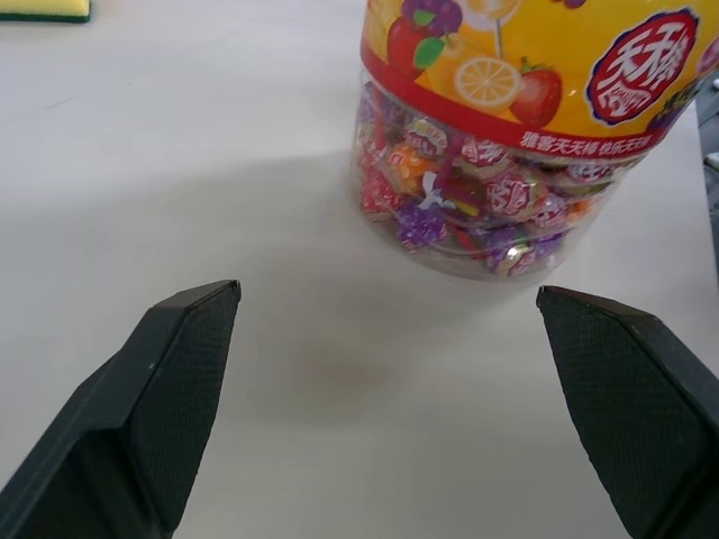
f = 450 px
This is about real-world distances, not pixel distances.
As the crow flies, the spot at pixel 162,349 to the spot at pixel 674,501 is 8 centimetres.
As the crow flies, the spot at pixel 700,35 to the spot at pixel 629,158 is 4 centimetres.
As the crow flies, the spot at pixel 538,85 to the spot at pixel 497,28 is 2 centimetres.
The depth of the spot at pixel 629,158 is 15 centimetres.
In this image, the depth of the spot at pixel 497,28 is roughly 12 centimetres.
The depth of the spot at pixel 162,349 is 7 centimetres.
